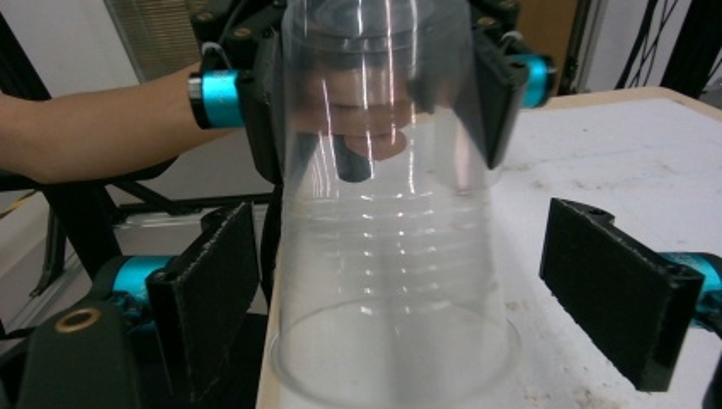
Work out which of pixel <627, 74> and pixel <114, 264> is closer to the camera. Answer in a sentence.
Pixel <114, 264> is closer.
Could you estimate how far pixel <215, 227> is from the camera? In inches, please. Tell me briefly.
3.2 inches, roughly.
If I'm looking through this camera, how far away is pixel <562, 178>? In inches, please. Answer in a sentence.
It's roughly 14.8 inches from the lens.
Measure pixel <627, 74> to pixel <114, 264>, straight line. In inches, please. Tell me briefly.
Approximately 54.6 inches.
Please report the distance between the lens and pixel <576, 38>. In inches, please. Tell me briefly.
About 68.0 inches.
In terms of distance to the camera, which is greater: pixel <212, 299> or pixel <92, 74>? Answer in a sentence.
Pixel <92, 74> is farther.
Let me check the distance from pixel <212, 299> to pixel <215, 227>. In inches, please. Tell me briefly.
approx 0.6 inches
